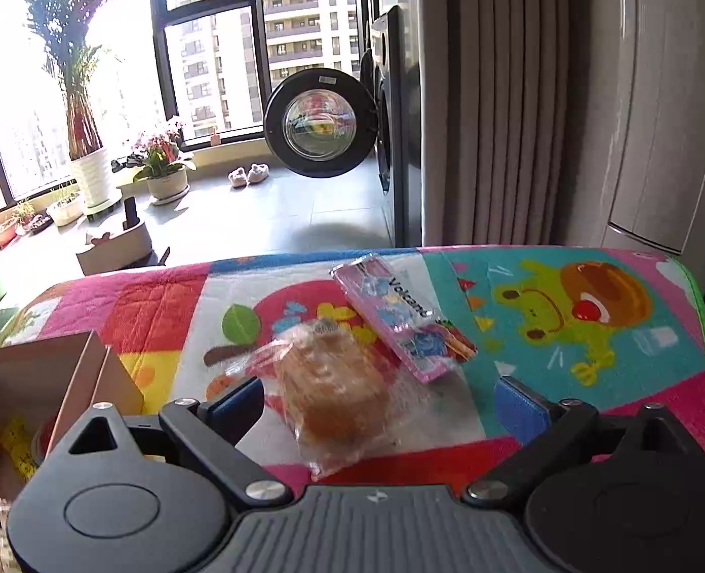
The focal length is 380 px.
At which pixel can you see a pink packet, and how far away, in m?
(398, 318), 0.237 m

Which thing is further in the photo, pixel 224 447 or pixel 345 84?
pixel 345 84

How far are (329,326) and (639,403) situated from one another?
0.204 m

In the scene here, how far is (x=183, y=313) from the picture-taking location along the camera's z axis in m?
0.297

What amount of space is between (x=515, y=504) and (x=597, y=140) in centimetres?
66.4

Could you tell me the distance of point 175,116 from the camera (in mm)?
1925

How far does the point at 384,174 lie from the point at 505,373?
4.213ft

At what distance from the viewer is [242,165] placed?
223.1 centimetres

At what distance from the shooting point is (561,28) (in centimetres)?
46.7

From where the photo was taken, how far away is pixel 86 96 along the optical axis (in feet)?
5.718

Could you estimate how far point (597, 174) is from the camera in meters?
0.529

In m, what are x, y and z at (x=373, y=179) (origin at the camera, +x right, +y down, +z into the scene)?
(0.104, -0.551, 1.889)

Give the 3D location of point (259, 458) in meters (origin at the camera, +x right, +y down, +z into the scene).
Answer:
(-0.053, 0.094, 0.190)

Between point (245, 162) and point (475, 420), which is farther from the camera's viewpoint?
point (245, 162)

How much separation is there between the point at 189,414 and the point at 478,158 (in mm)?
662

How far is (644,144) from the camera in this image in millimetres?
391

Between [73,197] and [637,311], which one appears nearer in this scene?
[637,311]

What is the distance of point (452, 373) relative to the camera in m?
0.227

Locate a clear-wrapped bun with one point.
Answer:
(332, 394)
